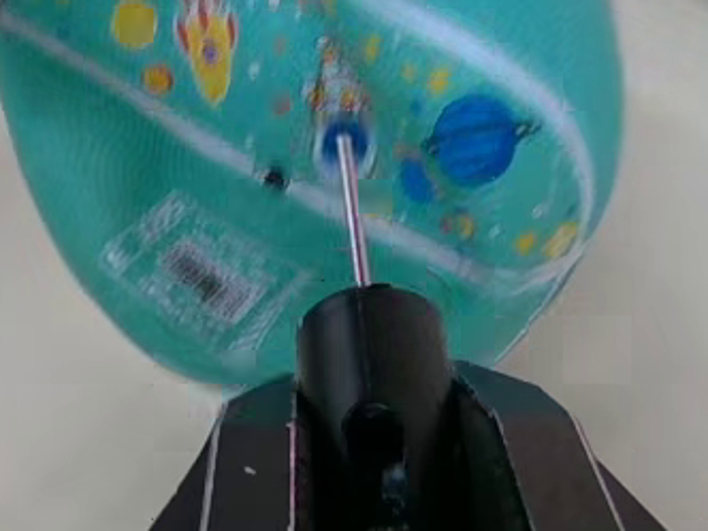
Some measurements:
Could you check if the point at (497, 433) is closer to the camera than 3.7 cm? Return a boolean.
false
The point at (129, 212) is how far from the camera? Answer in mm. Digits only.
225
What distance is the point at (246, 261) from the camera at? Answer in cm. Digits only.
21.9
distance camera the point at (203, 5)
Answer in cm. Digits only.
22.7
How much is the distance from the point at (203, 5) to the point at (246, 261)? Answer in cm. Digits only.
7.0
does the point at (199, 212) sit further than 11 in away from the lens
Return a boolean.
false
